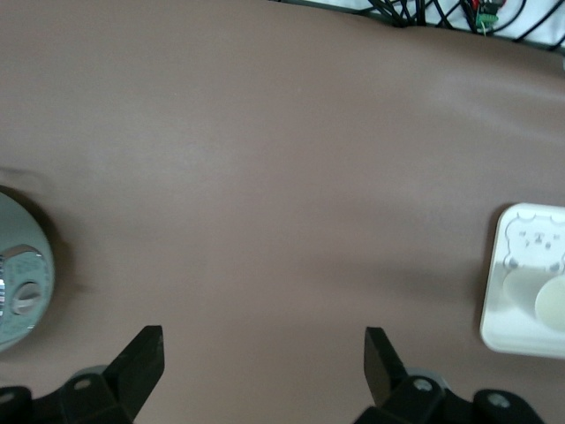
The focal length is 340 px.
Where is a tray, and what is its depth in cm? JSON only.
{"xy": [521, 331], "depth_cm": 50.8}
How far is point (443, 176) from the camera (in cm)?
49.6
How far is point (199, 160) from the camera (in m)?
0.49
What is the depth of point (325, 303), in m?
0.51
